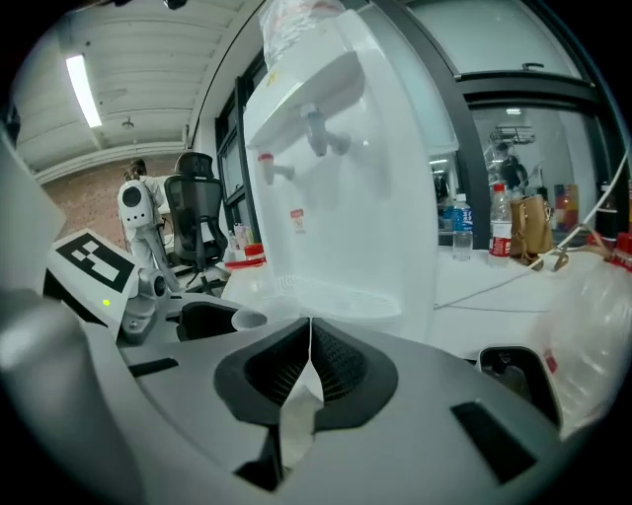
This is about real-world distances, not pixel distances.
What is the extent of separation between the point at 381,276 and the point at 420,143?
14.0 cm

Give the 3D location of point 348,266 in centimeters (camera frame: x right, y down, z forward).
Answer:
(4.4, 2.4, 20.1)

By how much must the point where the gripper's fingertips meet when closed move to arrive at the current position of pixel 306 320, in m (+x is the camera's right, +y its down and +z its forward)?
(0.000, -0.002, -0.006)

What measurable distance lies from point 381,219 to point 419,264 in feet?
0.20

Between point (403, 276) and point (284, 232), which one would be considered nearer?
point (403, 276)

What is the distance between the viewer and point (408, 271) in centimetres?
13.2

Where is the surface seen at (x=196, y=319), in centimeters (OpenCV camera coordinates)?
(-12.1, 7.1, 11.9)

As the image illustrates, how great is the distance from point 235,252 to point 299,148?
4.762ft

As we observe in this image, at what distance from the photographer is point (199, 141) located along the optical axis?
5.335 feet

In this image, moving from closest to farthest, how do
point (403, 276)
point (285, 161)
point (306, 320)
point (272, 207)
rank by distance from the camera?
point (306, 320)
point (403, 276)
point (285, 161)
point (272, 207)

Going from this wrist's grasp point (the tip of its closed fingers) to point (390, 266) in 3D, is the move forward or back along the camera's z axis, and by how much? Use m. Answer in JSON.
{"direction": "forward", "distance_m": 0.048}

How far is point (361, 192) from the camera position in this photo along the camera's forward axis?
16.0 centimetres

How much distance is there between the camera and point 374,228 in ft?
0.52

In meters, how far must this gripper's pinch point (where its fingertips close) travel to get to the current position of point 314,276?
0.15

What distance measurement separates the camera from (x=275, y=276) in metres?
0.31

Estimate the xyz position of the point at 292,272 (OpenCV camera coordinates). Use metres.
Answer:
(-0.047, 0.048, 0.300)

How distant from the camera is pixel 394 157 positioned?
11.5 centimetres

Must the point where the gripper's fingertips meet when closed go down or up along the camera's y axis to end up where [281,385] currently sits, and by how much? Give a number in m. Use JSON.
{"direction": "down", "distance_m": 0.031}

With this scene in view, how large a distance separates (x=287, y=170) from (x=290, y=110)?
9.4 cm

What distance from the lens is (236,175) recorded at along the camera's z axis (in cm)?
165.0

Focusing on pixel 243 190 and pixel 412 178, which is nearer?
pixel 412 178

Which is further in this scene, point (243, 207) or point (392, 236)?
point (243, 207)

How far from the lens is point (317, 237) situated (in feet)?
0.75

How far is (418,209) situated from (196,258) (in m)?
1.27

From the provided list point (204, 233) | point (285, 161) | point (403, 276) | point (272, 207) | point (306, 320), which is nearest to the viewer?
point (306, 320)

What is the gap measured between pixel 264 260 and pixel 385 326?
319 millimetres

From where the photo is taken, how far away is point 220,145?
179.1 centimetres
